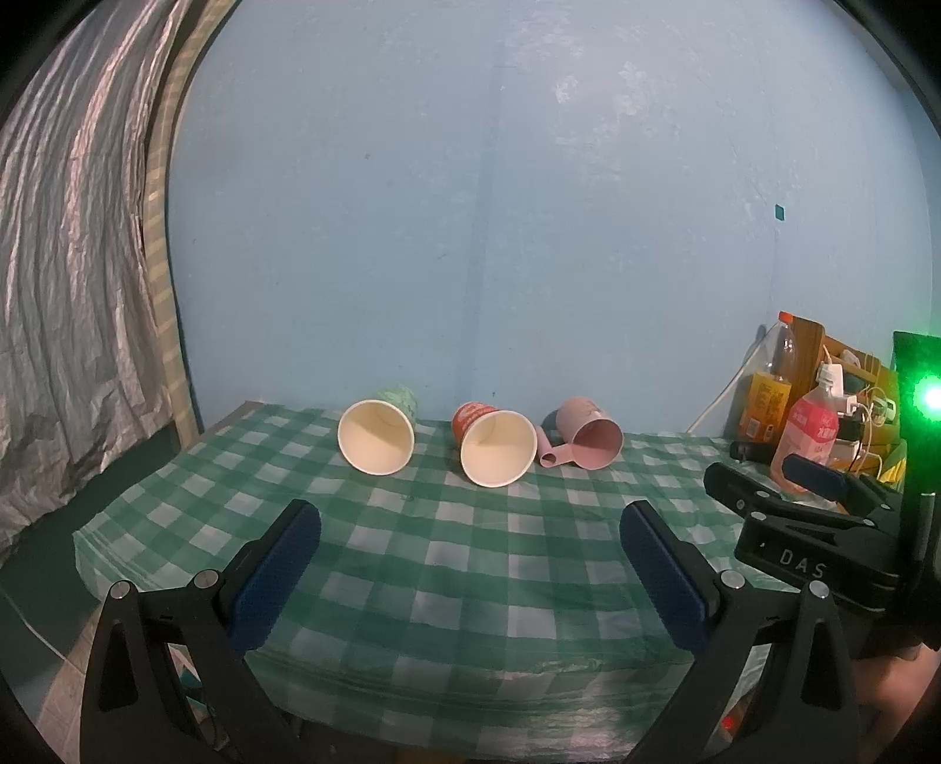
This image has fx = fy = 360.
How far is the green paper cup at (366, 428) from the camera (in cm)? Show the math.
Actual size ≈ 8.5 cm
Endpoints: (338, 427), (413, 432)
Apparent size = √((413 − 338)² + (432 − 427)²) = 75 px
Distance from the camera = focal length × actual size ÷ apparent size = 360 × 8.5 ÷ 75 = 40.8 cm
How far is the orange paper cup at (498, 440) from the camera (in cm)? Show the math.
Actual size ≈ 8.6 cm
Endpoints: (460, 451), (535, 431)
Apparent size = √((535 − 460)² + (451 − 431)²) = 78 px
Distance from the camera = focal length × actual size ÷ apparent size = 360 × 8.6 ÷ 78 = 39.7 cm
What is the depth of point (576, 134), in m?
0.41
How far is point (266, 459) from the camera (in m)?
0.38
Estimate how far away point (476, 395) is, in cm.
54.9
